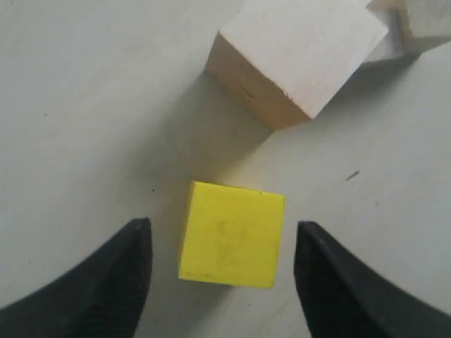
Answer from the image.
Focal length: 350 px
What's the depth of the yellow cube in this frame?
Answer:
210 mm
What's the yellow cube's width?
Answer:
59 mm
